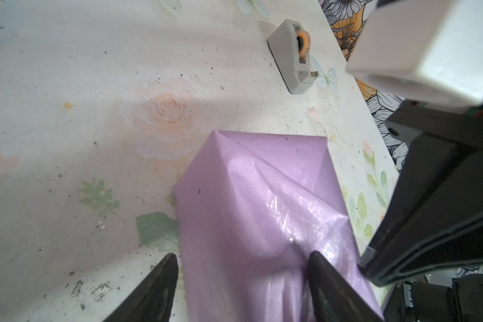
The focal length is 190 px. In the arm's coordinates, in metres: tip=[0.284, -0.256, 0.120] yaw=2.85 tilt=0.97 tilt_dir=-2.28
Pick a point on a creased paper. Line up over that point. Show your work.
Creased paper: at (258, 200)
Going straight down, the gripper lands at: (242, 265)
Gap right in the image ≈ 0.000 m
Gap up in the image ≈ 0.028 m
Image right, in the arm's axes = (cos(yaw), sin(yaw)) = (cos(2.85), sin(2.85)) = (-0.958, 0.287)
Image up, in the arm's axes = (-sin(yaw), cos(yaw)) = (-0.287, -0.958)
Move = gap right · image right + gap up · image up = 0.000 · (-0.958, 0.287) + 0.028 · (-0.287, -0.958) = (-0.008, -0.027) m
New position = tip + move = (0.284, -0.256) + (-0.008, -0.027) = (0.276, -0.283) m
Length of the move = √((-0.008)² + (-0.027)²) = 0.028 m
Lined up before moving (within 0.02 m)? 0.028 ≥ 0.02, so no
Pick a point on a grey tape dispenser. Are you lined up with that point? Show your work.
Grey tape dispenser: at (293, 56)
Going straight down, the gripper lands at: (242, 265)
Gap right in the image ≈ 0.152 m
Gap up in the image ≈ 0.296 m
Image right, in the arm's axes = (cos(yaw), sin(yaw)) = (cos(2.85), sin(2.85)) = (-0.958, 0.287)
Image up, in the arm's axes = (-sin(yaw), cos(yaw)) = (-0.287, -0.958)
Move = gap right · image right + gap up · image up = 0.152 · (-0.958, 0.287) + 0.296 · (-0.287, -0.958) = (-0.231, -0.240) m
New position = tip + move = (0.284, -0.256) + (-0.231, -0.240) = (0.053, -0.496) m
Length of the move = √((-0.231)² + (-0.240)²) = 0.333 m
Lined up (within 0.02 m)? 0.333 ≥ 0.02, so no
